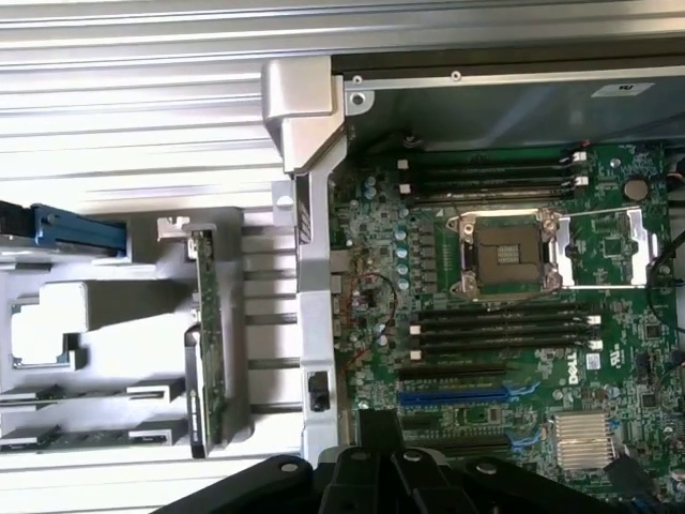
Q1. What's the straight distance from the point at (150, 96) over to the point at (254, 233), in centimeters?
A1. 16.1 cm

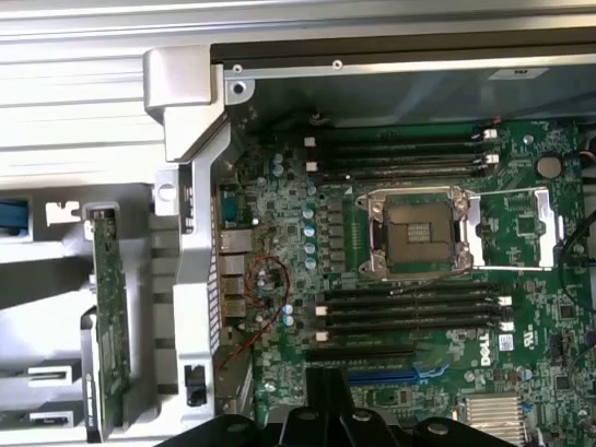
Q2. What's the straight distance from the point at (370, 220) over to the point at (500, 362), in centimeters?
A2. 16.1 cm

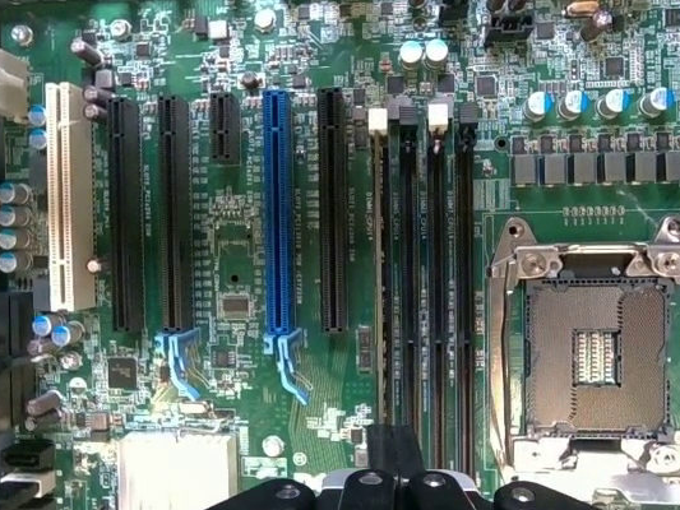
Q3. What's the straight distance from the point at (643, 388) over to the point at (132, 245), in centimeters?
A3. 20.0 cm

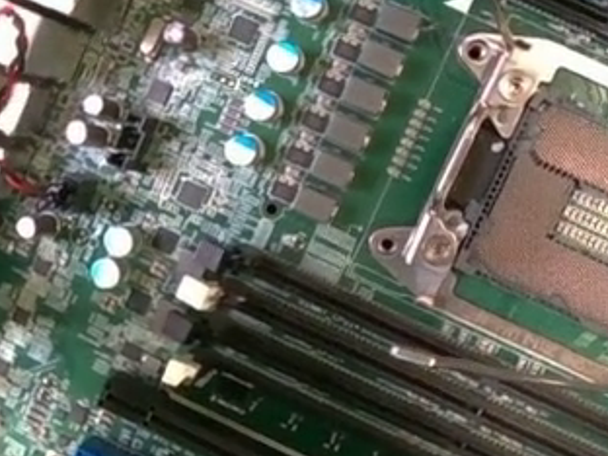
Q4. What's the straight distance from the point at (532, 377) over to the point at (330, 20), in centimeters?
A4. 10.8 cm

